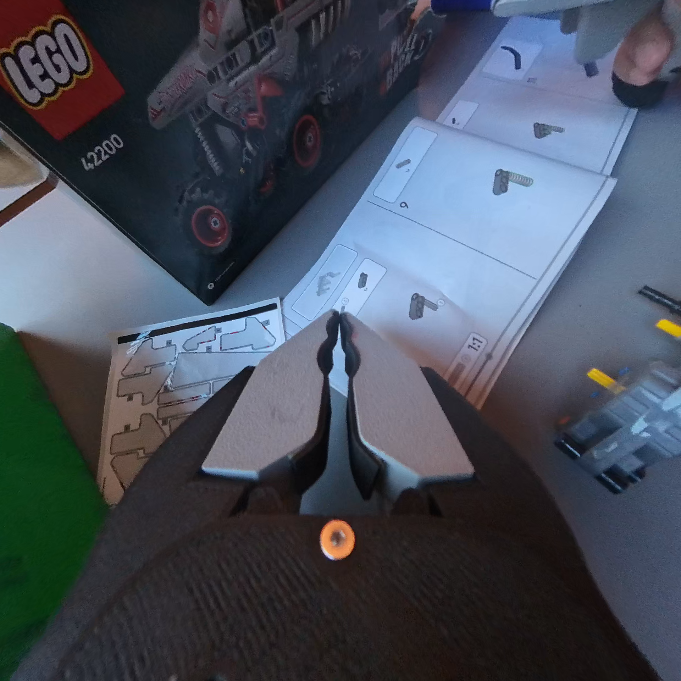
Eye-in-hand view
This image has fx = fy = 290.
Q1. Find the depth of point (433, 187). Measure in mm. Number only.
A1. 183

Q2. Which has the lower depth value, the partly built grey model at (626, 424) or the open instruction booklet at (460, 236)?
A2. partly built grey model

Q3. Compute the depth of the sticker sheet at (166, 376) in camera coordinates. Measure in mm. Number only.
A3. 179

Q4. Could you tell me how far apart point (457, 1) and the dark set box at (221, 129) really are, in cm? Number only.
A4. 32.0

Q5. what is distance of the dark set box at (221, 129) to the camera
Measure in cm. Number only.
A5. 13.7

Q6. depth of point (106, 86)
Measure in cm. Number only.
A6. 9.9

